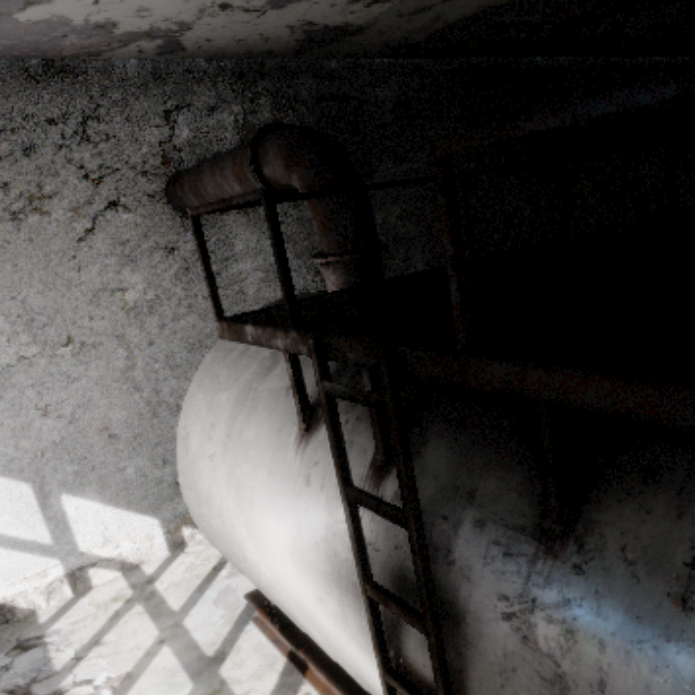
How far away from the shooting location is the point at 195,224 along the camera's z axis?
434 cm

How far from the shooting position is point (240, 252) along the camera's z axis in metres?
10.2

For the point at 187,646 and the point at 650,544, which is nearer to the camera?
the point at 650,544

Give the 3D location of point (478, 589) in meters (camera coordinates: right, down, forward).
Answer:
(0.65, 1.21, 2.94)

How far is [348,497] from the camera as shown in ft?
10.7

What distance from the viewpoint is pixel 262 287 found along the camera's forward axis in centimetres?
1039

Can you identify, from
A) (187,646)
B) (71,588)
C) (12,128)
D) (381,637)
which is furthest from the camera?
(71,588)

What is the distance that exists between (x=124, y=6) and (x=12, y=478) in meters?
5.88

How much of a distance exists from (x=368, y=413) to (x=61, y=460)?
6388 millimetres

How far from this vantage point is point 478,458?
10.7ft

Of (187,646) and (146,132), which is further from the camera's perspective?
(146,132)

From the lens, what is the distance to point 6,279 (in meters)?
8.66

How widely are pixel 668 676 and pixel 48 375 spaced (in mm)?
8594

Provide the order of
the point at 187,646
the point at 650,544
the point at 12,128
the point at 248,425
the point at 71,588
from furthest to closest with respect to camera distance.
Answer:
the point at 71,588 > the point at 12,128 > the point at 187,646 > the point at 248,425 > the point at 650,544

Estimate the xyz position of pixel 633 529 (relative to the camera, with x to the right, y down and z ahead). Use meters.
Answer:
(1.18, 0.75, 2.40)

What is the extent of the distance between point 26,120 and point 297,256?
3938 mm

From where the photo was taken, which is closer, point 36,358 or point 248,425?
point 248,425

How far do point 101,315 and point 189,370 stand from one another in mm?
1424

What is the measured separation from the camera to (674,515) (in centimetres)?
229

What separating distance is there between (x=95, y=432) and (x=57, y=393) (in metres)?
0.72

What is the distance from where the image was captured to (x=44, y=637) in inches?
327

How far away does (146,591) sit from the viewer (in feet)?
29.2

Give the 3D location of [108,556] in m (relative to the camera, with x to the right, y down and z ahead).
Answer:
(-3.45, 3.14, 9.46)
